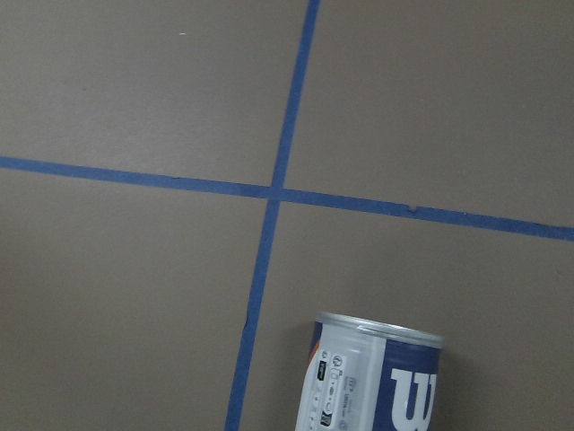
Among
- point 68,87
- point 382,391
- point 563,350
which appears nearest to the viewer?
point 382,391

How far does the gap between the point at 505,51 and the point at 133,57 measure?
0.308 meters

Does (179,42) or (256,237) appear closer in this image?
(256,237)

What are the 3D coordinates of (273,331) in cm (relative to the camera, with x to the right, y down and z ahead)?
(-1.0, 8.2, 29.9)

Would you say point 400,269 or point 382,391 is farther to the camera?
point 400,269

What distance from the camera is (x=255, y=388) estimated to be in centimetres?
29.2

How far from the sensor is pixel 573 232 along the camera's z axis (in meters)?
0.289

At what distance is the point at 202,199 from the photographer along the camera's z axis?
327mm

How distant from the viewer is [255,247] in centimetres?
31.4

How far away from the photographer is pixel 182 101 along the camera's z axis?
34.9cm

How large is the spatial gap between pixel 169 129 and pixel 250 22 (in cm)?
11.6

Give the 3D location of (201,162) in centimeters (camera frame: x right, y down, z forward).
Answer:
(-6.9, -4.4, 33.4)

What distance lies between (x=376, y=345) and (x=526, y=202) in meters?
0.163

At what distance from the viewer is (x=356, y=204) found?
1.022 feet

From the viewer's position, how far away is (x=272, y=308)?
0.303 meters

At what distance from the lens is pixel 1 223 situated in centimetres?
34.4

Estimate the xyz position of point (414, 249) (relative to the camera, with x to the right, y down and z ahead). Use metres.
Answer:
(0.092, 0.023, 0.299)

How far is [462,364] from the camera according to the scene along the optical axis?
0.279m

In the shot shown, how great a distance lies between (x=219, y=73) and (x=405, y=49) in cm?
15.4

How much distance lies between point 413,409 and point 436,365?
2.7 cm

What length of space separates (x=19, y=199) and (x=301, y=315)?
0.833 ft

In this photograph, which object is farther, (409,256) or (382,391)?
(409,256)

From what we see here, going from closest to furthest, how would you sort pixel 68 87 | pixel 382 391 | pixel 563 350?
pixel 382 391 → pixel 563 350 → pixel 68 87
